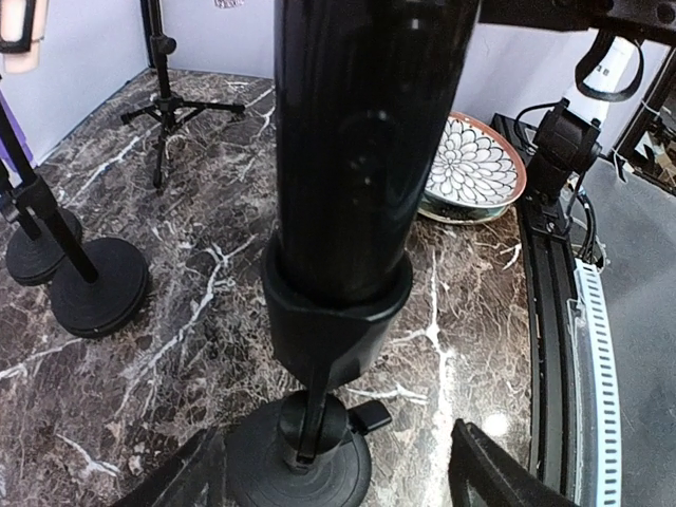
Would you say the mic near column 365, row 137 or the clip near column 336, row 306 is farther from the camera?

the clip

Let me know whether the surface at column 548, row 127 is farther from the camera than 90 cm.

no

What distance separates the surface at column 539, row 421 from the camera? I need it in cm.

28.3 cm

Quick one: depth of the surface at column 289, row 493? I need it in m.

0.220 m

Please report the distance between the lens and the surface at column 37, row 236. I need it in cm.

32.3 cm

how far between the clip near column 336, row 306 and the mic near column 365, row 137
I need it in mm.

44 mm

